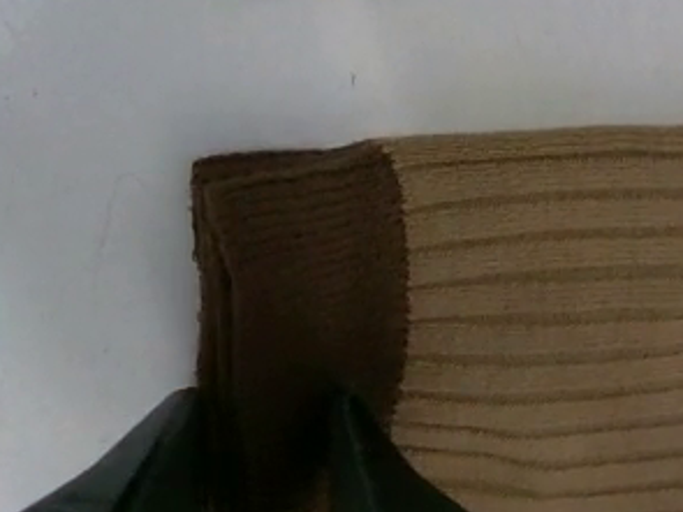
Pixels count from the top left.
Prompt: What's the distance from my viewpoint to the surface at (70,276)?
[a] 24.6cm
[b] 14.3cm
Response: [b]

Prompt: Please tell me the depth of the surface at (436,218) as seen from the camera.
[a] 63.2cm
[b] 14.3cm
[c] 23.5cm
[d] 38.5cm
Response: [b]

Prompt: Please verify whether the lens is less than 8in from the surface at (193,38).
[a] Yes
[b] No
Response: [a]

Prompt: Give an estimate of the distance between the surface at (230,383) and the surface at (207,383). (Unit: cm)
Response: 0.5cm.

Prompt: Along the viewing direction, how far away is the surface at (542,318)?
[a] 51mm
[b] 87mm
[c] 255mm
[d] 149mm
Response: [d]

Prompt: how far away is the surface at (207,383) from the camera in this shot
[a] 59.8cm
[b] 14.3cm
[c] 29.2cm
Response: [b]

